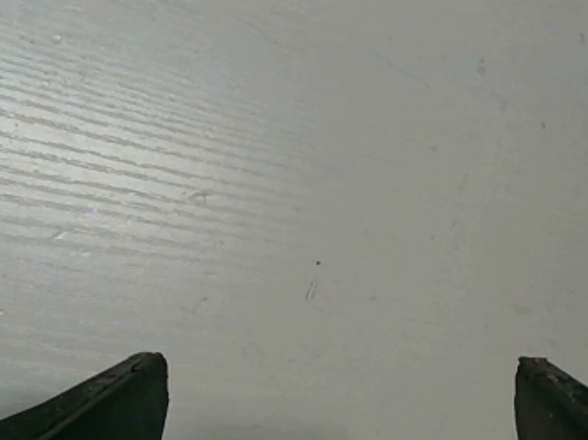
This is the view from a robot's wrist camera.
[request] How far back from the lens is the point at 117,196?
[reply] 206 millimetres
[request] Let me know whether the point at 324,145 is farther from the camera than 100 millimetres. Answer yes or no.
[reply] yes
[request] Could you estimate how far the point at 74,164 is from the camera?
[reply] 201 millimetres
[request] Find the distance between the point at 459,356 and the camera.
[reply] 260 millimetres
[request] Tell which is farther away: the point at 105,226 or the point at 286,105.
[reply] the point at 286,105
[request] I'd like to know the distance between the point at 74,164 and the point at 459,356.
[reply] 157 millimetres
[request] Estimate the distance between the camera and the point at 284,370.
[reply] 224 millimetres
